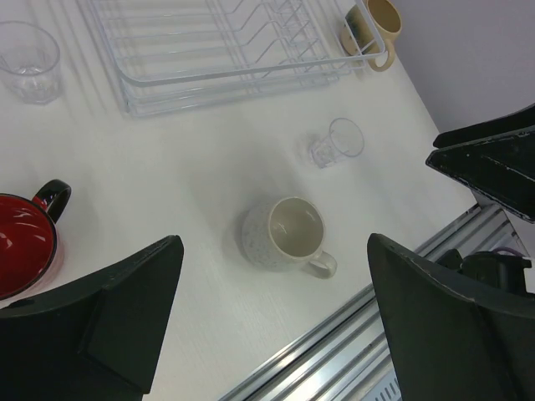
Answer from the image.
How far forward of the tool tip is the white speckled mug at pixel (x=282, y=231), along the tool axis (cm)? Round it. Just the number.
17
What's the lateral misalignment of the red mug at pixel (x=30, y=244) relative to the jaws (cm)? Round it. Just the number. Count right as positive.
-26
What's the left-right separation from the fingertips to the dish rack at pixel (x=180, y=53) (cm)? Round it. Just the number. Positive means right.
-14
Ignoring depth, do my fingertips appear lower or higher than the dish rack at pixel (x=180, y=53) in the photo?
lower
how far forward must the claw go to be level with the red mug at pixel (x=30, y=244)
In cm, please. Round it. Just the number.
10
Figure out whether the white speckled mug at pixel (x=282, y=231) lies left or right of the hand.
right
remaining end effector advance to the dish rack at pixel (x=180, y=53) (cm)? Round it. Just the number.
39
